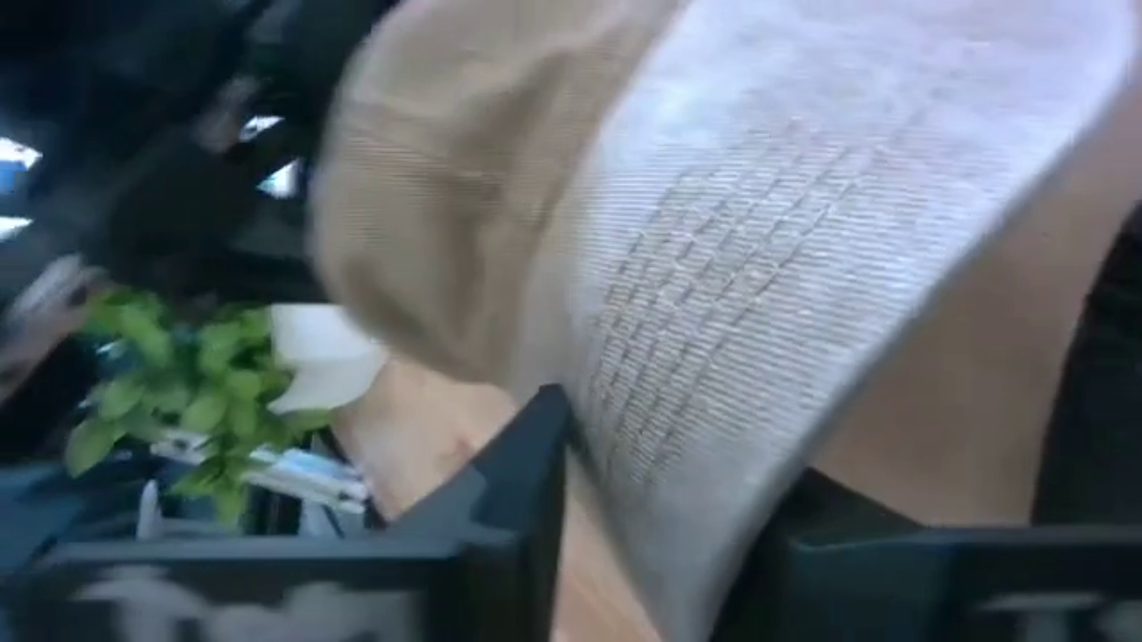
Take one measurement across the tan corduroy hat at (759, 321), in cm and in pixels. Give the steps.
Real span ≈ 15.5 cm
Edges: (361, 321), (1073, 321)
Apparent span = 1073 - 361 = 712 px
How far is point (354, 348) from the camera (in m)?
0.350
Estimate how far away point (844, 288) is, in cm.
7.1
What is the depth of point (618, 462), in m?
0.091
